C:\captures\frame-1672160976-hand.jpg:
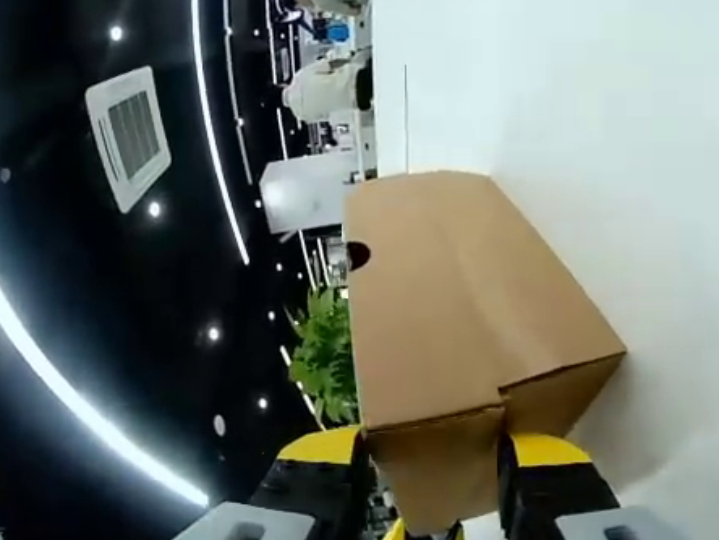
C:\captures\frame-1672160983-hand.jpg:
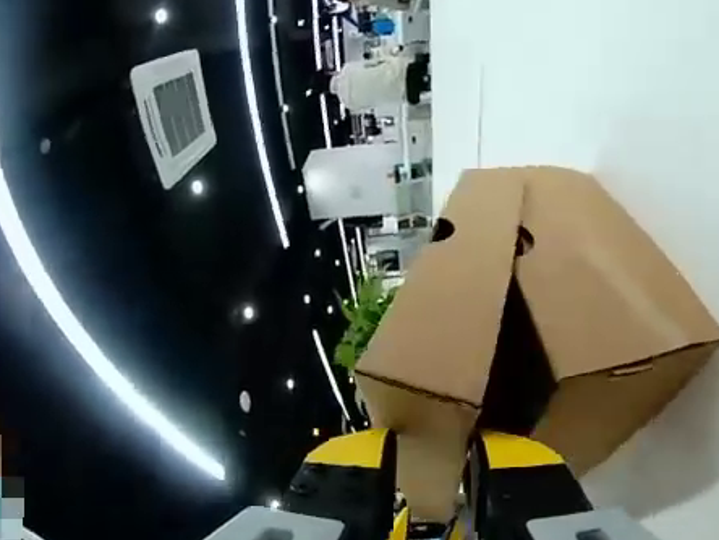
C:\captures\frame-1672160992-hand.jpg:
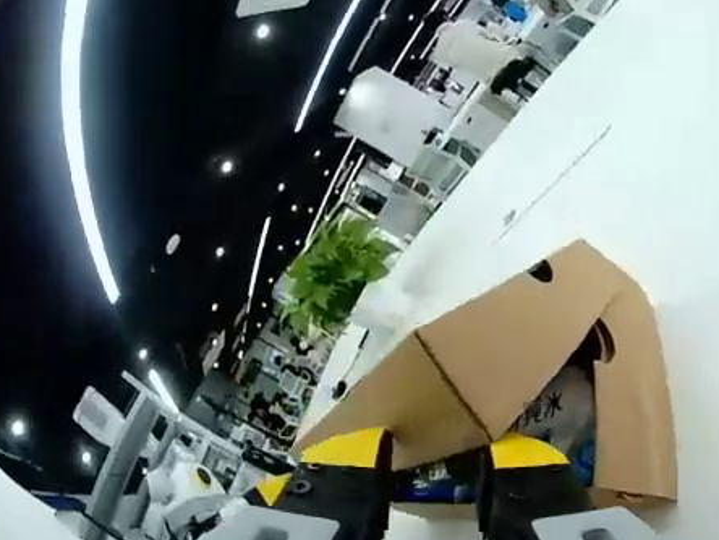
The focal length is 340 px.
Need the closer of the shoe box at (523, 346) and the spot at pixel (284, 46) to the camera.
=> The shoe box at (523, 346).
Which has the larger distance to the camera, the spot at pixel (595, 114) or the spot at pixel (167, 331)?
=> The spot at pixel (167, 331).
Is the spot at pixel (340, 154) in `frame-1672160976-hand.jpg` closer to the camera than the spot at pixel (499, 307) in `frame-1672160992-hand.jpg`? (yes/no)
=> No.
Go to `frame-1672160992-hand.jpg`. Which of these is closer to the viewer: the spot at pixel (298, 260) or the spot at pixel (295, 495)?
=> The spot at pixel (295, 495).
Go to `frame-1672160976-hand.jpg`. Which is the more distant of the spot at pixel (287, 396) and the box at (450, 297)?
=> The spot at pixel (287, 396).
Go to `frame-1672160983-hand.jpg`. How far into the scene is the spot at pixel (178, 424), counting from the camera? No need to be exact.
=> 2.3 m.
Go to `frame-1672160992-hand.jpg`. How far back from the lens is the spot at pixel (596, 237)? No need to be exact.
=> 0.3 m.
